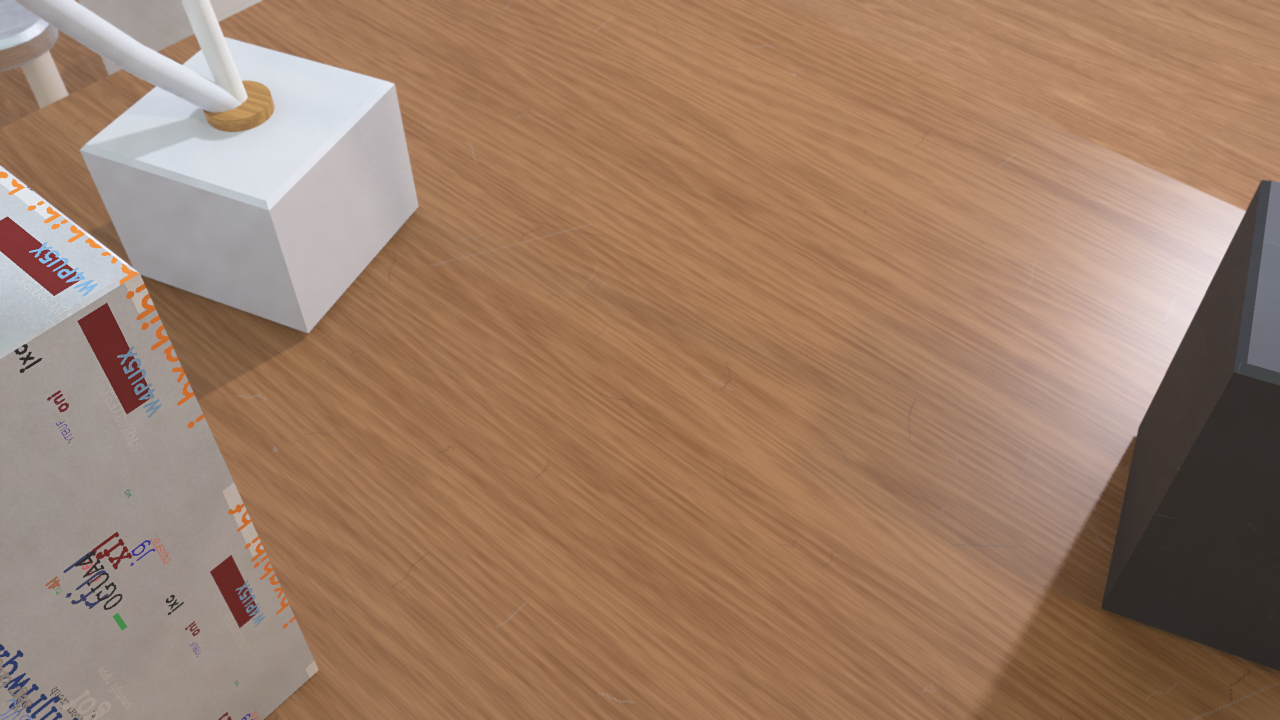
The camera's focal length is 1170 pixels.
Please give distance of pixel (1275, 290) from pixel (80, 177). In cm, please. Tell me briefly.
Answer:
Around 45.2 centimeters, point to point.
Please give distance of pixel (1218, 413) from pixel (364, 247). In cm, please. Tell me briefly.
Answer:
Around 30.4 centimeters, point to point.
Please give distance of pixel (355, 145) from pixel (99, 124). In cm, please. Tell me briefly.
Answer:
Around 17.2 centimeters, point to point.
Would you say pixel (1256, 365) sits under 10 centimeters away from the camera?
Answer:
no
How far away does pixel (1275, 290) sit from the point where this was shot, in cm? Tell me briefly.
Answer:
Looks like 28.8 centimeters.
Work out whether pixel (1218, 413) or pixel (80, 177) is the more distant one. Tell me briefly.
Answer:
I'd go with pixel (80, 177).
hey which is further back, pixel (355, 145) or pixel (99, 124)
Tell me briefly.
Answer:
pixel (99, 124)
